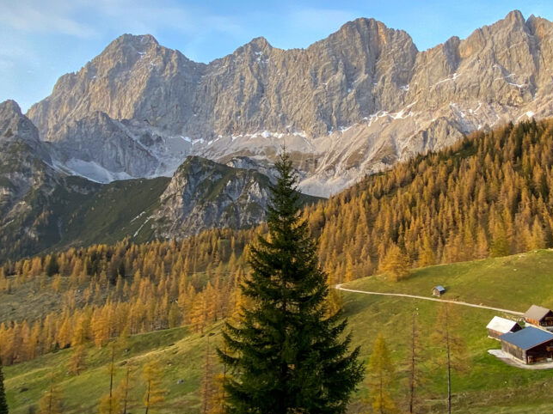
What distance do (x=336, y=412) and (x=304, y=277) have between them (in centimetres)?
745

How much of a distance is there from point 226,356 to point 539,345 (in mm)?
54749

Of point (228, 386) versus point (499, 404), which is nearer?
point (228, 386)

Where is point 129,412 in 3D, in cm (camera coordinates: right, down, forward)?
(-2185, 3108, 8132)

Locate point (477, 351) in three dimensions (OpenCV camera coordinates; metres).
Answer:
(29.61, 21.08, 73.08)

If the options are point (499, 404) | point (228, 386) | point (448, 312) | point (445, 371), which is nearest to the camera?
point (228, 386)

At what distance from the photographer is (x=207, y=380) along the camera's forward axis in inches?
2711

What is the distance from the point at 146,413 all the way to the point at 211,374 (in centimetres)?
1230

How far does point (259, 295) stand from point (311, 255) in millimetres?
3799

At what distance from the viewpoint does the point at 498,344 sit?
74.0m

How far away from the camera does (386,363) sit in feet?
154

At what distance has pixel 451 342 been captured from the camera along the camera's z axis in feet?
150

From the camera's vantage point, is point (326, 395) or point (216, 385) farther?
point (216, 385)

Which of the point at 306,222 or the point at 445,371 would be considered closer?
the point at 306,222

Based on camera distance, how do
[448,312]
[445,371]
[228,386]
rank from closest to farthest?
1. [228,386]
2. [448,312]
3. [445,371]

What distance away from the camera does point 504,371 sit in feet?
218

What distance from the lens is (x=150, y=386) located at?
73.4 metres

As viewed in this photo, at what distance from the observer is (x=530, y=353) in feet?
220

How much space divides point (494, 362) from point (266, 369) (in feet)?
175

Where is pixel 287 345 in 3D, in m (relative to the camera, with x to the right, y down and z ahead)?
(0.73, 7.34, 27.45)

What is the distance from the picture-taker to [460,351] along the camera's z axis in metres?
46.4

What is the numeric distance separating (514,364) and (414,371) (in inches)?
1156

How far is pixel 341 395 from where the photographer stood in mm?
28099
